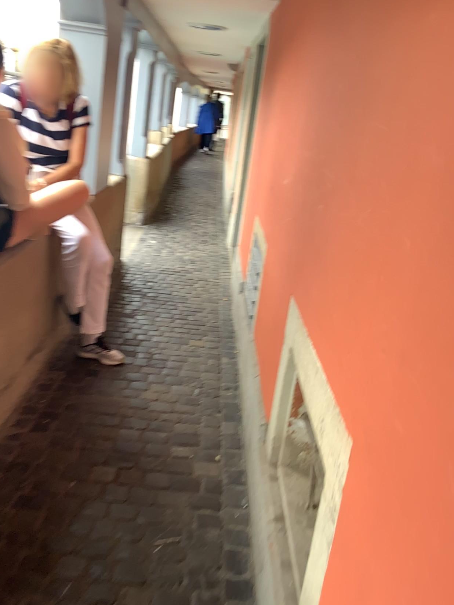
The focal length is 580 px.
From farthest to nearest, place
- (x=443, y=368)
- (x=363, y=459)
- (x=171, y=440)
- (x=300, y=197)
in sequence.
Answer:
1. (x=171, y=440)
2. (x=300, y=197)
3. (x=363, y=459)
4. (x=443, y=368)

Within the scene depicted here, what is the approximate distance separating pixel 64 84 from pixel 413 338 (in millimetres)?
2368

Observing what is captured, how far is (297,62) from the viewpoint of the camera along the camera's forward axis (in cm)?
227

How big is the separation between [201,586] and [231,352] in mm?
1735

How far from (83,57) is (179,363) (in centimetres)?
187

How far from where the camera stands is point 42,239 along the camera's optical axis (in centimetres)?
257

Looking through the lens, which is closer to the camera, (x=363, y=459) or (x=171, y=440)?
(x=363, y=459)

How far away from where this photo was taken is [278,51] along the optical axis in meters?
2.85

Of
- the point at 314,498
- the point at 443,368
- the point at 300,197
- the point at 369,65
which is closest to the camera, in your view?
the point at 443,368

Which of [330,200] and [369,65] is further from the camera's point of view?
[330,200]

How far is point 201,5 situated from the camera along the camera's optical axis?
4.13m

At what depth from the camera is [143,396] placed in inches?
109

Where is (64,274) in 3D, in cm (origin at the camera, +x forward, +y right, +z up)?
(289, -81, 14)

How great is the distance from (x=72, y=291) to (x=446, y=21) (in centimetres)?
244

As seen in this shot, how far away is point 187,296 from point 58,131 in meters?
1.79

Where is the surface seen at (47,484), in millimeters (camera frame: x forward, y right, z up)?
(2046, -629, -636)

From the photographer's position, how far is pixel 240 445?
7.94ft

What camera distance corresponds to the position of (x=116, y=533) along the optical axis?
6.06 ft

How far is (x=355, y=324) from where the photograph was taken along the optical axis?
107 cm

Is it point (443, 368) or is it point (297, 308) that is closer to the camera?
point (443, 368)

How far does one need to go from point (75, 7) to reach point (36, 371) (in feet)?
6.29

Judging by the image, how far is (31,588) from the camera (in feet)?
5.26

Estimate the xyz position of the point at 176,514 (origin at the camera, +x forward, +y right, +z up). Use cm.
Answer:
(198, -17, -72)
